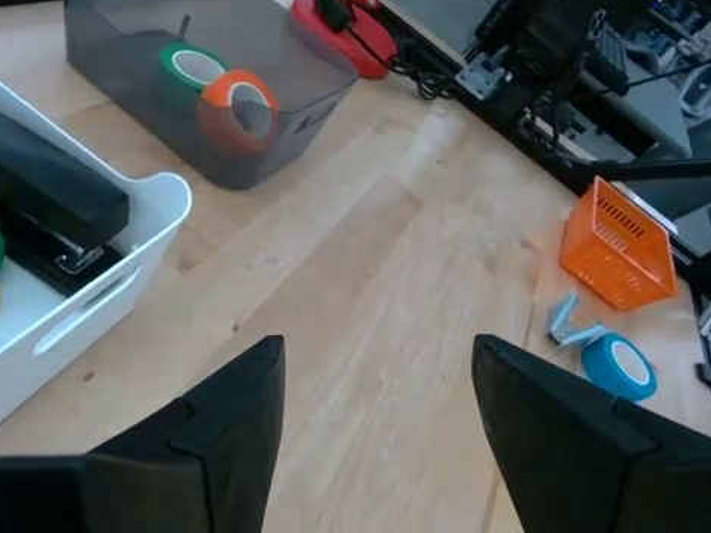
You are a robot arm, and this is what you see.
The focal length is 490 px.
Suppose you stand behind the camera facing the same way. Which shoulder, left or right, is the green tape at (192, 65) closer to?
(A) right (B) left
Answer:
B
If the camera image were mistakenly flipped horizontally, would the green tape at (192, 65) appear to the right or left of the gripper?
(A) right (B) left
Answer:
A
